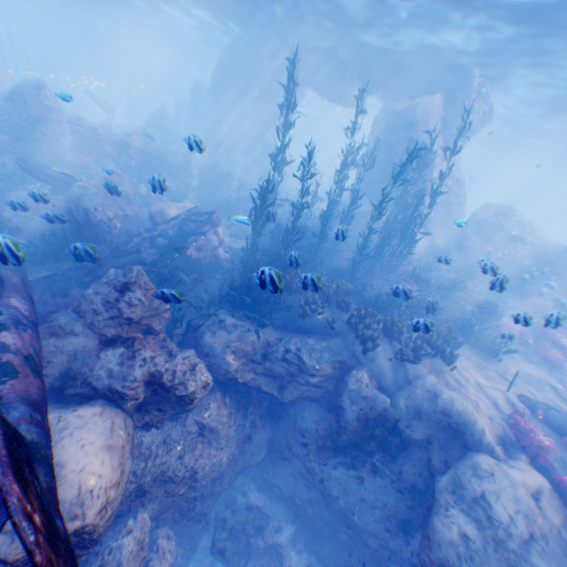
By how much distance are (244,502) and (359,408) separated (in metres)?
5.58

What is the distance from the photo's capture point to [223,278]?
10445 millimetres

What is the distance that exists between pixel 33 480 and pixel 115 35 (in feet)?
223

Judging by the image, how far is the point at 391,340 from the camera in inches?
390

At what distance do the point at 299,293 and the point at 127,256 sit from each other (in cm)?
618

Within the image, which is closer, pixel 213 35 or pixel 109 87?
pixel 213 35

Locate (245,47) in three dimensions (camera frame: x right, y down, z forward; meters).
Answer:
(-3.41, -21.38, 25.67)

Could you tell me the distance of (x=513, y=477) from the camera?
22.4 ft

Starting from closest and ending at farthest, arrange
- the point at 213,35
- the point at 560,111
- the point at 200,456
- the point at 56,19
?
the point at 200,456 → the point at 560,111 → the point at 213,35 → the point at 56,19

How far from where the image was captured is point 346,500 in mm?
8781

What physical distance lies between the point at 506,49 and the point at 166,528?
2526cm

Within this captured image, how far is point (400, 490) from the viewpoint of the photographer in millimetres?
8492

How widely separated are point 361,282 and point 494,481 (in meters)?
7.53

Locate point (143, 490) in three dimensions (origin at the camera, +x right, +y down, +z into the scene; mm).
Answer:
(-3155, 4677, 6410)

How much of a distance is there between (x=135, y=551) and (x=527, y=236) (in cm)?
2577

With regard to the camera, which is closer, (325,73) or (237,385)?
(237,385)

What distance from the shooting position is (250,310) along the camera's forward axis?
9.88 meters

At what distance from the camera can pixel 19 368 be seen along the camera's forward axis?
3.91 meters

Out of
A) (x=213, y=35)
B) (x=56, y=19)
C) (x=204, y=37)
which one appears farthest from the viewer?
(x=56, y=19)

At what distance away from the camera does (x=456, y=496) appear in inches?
264

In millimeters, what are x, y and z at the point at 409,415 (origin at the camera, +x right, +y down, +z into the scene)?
(3785, 3945, 8500)

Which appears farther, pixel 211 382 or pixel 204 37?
pixel 204 37

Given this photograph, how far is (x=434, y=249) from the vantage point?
19422mm
